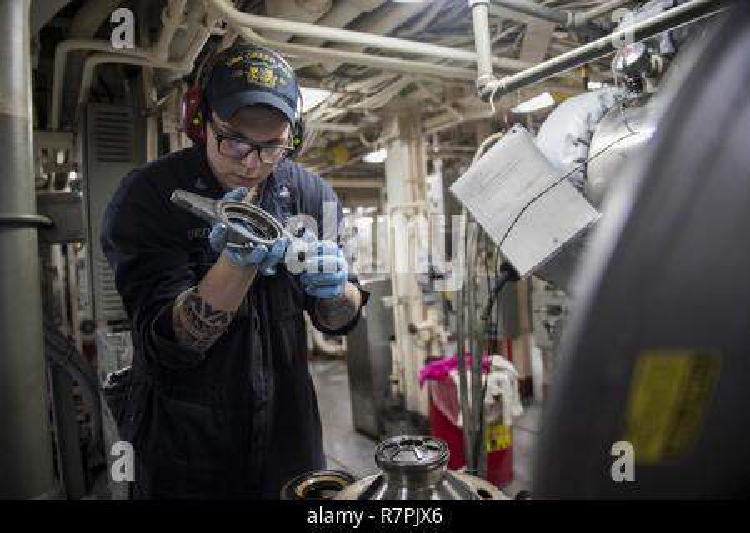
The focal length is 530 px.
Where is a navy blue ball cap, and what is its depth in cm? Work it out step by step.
Pixel: (252, 82)
Opposite edges: (209, 79), (295, 85)
Span in the image = sqrt((295 - 209)^2 + (85 - 79)^2) = 86 px
Actual span ≈ 15.9 cm
Depth = focal length * actual span / span in the image = 530 * 15.9 / 86 = 98.0 cm
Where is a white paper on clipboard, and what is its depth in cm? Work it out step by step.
Pixel: (524, 202)
Opposite edges: (485, 154), (560, 247)
Span in the image = sqrt((560 - 485)^2 + (247 - 154)^2) = 119 px
Actual span ≈ 25.7 cm
Depth = focal length * actual span / span in the image = 530 * 25.7 / 119 = 114.5 cm
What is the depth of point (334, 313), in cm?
114.5
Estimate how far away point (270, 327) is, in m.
1.087
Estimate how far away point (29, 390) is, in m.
0.769
